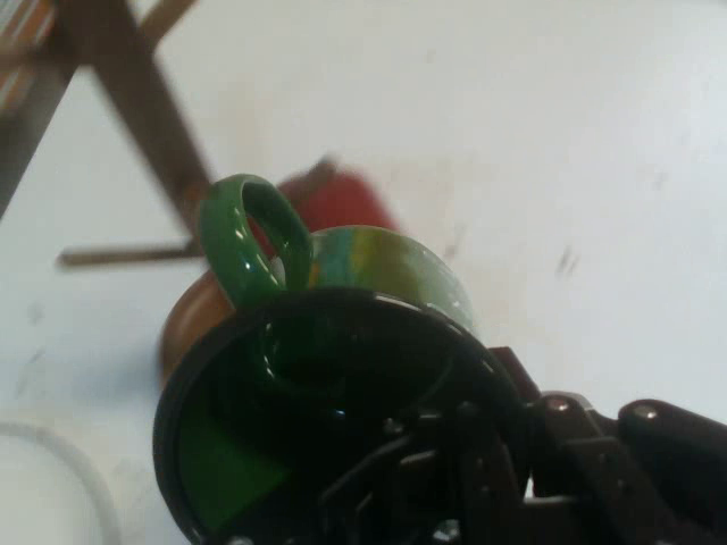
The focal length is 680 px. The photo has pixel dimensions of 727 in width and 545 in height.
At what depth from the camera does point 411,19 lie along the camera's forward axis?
0.633m

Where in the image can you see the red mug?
(342, 199)

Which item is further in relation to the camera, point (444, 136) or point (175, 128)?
point (444, 136)

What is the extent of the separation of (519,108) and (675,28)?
0.161m

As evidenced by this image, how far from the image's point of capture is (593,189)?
1.674 ft

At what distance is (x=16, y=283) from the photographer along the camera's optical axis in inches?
20.46

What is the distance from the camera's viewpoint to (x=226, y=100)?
0.601 m

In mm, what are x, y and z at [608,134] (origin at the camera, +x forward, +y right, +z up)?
(536, 189, 106)

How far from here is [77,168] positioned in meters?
0.575

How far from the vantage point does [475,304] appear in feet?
1.542

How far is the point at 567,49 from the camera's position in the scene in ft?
1.942

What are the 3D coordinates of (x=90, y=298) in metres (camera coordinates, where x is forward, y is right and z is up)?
(0.506, -0.201, -0.020)

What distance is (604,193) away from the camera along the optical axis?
50.7 cm

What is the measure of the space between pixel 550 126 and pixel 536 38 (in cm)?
10.5

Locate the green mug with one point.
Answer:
[342,342]

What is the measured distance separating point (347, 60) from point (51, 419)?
37.6 cm

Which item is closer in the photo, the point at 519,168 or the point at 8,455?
the point at 8,455

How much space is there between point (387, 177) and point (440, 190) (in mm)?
43

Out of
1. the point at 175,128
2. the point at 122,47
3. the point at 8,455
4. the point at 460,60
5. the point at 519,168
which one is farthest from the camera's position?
the point at 460,60
